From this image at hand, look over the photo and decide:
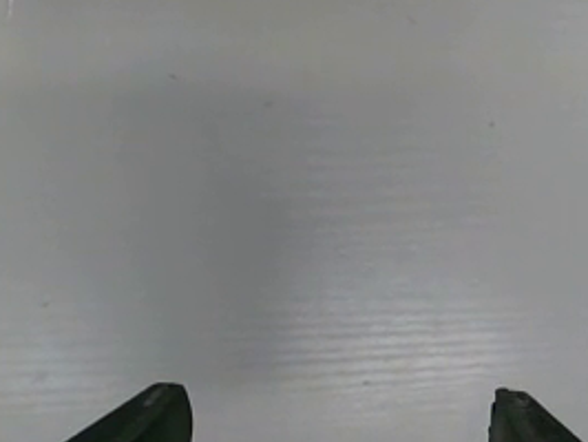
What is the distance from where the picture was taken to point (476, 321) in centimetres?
31.3

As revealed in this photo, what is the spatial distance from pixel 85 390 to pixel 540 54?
186mm

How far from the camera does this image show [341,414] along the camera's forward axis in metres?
0.30

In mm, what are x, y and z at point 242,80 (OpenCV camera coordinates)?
(-15, -41, 266)

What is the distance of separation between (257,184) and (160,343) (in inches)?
2.34

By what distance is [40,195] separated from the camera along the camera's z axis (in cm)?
25.7

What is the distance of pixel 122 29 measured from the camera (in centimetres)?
25.3

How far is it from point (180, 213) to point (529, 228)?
0.413 feet

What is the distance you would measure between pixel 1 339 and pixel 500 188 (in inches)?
6.72

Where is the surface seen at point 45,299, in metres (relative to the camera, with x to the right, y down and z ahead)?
(-0.074, 0.024, 0.264)

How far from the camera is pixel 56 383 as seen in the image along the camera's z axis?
0.27 m

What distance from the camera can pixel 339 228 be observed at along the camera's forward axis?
0.29m

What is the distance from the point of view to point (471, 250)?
30.5cm

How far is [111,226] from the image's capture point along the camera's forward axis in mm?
265

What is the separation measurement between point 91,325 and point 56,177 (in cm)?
4.7

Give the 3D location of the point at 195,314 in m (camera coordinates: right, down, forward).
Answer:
(-0.031, 0.030, 0.280)

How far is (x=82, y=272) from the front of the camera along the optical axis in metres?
0.27
